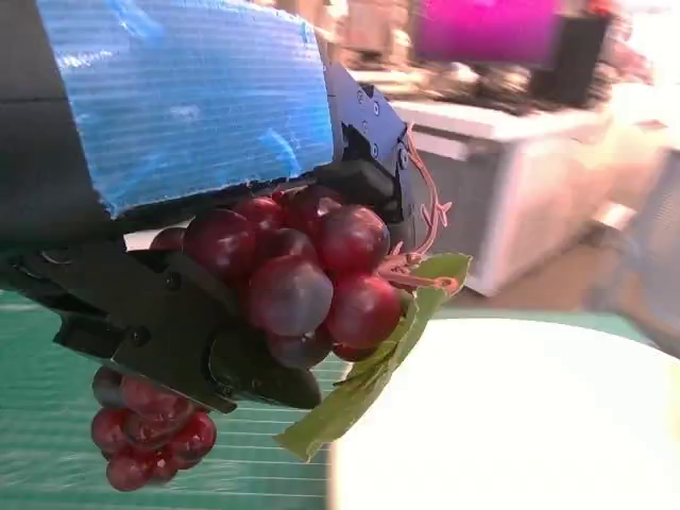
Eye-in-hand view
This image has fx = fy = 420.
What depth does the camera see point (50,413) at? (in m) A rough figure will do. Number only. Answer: 0.27
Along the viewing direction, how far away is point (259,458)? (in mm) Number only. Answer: 250
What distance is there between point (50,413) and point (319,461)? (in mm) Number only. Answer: 178
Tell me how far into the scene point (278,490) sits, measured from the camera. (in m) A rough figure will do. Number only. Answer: 0.23
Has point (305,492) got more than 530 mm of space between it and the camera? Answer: No.
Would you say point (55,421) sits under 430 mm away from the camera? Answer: Yes.
